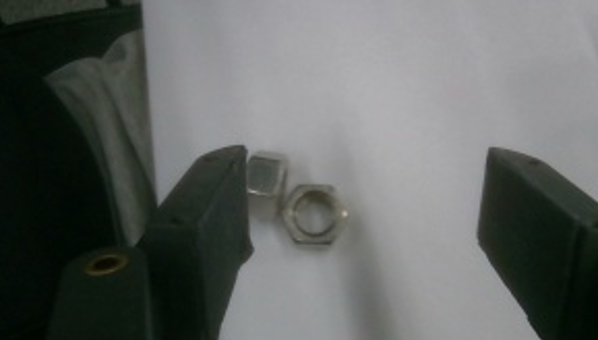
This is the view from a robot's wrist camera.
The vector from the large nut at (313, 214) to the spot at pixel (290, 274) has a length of 0.022 meters.
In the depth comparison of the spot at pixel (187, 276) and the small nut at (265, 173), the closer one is the spot at pixel (187, 276).
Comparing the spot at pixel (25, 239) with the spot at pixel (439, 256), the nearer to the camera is the spot at pixel (439, 256).
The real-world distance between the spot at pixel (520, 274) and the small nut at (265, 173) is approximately 0.086 meters.
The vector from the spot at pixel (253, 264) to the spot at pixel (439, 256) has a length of 0.066 meters.
